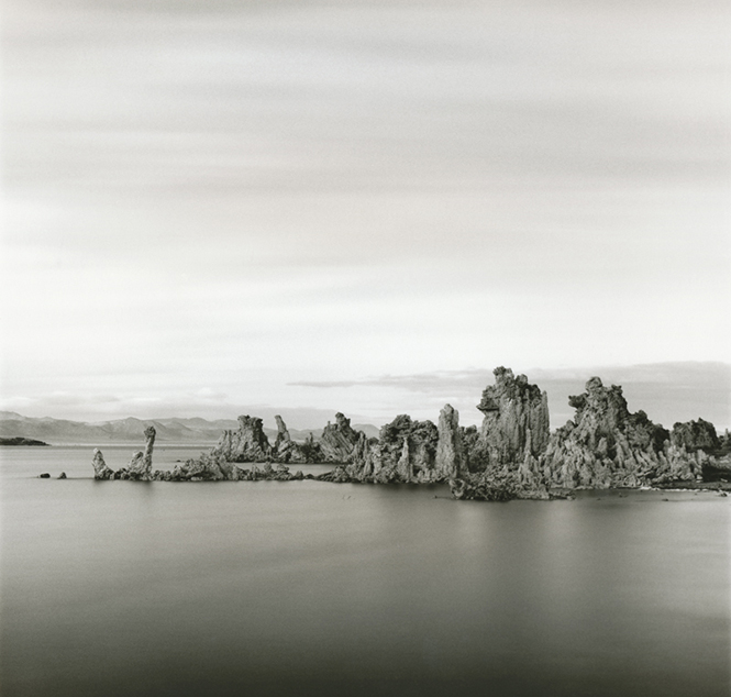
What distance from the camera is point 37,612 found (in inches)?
1170

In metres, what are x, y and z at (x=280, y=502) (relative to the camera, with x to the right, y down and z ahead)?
(-8.10, 14.78, 71.88)

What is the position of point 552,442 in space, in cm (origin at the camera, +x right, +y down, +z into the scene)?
(1975, 993, 7938)

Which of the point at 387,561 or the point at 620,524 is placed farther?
the point at 620,524

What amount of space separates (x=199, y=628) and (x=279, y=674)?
5.73 meters

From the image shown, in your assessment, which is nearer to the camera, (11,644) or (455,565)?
(11,644)

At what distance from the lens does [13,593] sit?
34.1m

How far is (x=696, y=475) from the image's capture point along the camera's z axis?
7806 centimetres

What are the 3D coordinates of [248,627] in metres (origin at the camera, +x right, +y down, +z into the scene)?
(-4.23, 10.11, 27.25)

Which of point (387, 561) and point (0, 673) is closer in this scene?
point (0, 673)

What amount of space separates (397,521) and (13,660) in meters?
34.5

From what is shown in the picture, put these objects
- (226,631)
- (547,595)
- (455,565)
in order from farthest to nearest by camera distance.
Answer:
(455,565)
(547,595)
(226,631)

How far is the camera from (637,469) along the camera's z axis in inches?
3029

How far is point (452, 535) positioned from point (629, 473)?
3472cm

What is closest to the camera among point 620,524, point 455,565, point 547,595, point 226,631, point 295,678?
point 295,678

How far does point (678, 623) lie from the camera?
92.3 ft

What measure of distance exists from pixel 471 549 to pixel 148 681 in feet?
79.3

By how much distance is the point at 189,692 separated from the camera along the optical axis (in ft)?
70.6

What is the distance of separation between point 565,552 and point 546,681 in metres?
20.2

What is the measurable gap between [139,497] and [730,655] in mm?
60721

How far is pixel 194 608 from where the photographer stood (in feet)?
99.0

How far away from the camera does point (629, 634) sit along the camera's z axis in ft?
87.6

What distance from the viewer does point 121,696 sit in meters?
21.4
